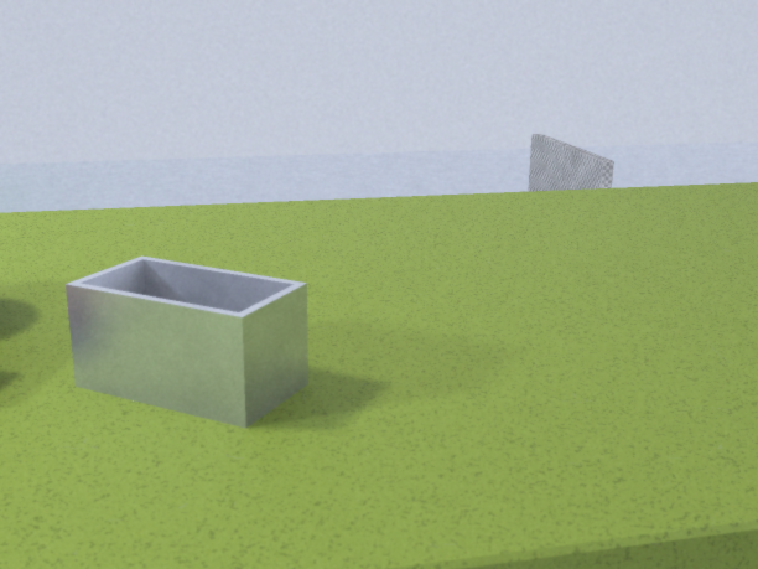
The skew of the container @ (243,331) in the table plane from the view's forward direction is 64 degrees.
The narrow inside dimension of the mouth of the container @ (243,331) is 4.1 cm.
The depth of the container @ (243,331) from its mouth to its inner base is 4.2 cm.
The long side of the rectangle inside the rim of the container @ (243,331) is 8.0 cm.
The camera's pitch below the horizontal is 18 degrees.
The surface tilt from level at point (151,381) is 90 degrees.
